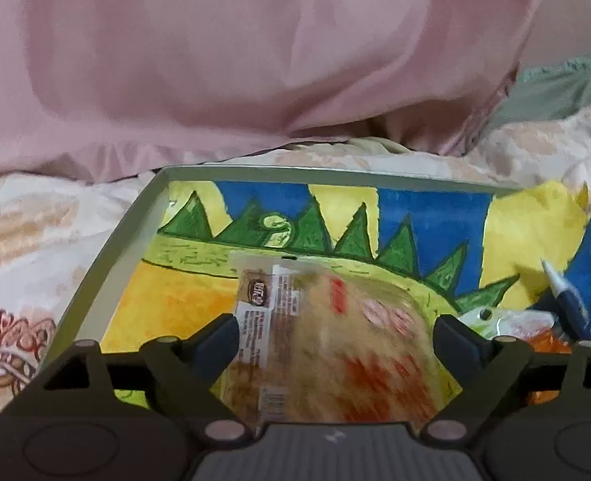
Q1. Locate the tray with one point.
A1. column 93, row 282

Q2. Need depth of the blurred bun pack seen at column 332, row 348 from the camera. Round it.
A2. 0.17 metres.

